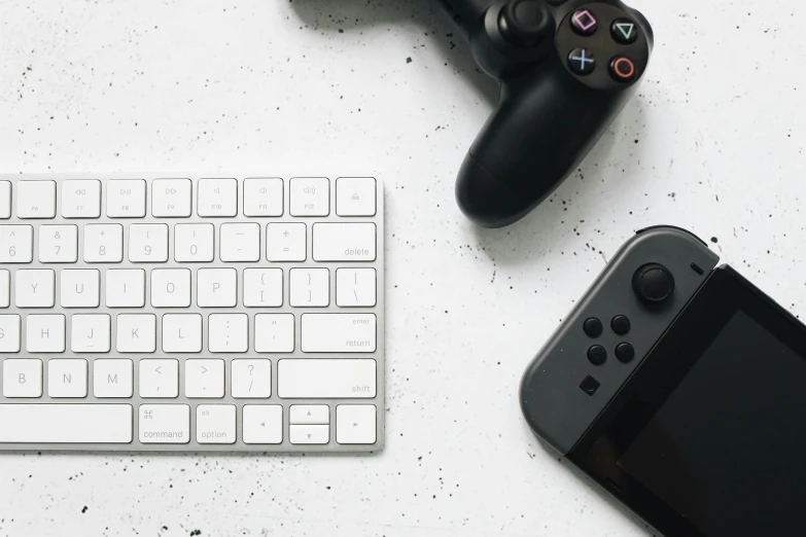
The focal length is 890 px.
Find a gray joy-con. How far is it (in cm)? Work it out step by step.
Location: (610, 331)
Endpoints: (534, 432), (689, 233)
Size in pixels = √((689 − 534)² + (432 − 233)²) = 252 px
Actual size ≈ 10.3 cm
Distance = focal length × actual size ÷ size in pixels = 890 × 10.3 ÷ 252 = 36.4 cm
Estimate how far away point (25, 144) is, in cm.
38.6
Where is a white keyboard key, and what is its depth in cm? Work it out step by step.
Location: (326, 379)
Endpoints: (277, 379), (375, 378)
Size in pixels = √((375 − 277)² + (379 − 378)²) = 98 px
Actual size ≈ 4.0 cm
Distance = focal length × actual size ÷ size in pixels = 890 × 4.0 ÷ 98 = 36.3 cm
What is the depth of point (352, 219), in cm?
36.7
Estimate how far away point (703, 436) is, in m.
0.358
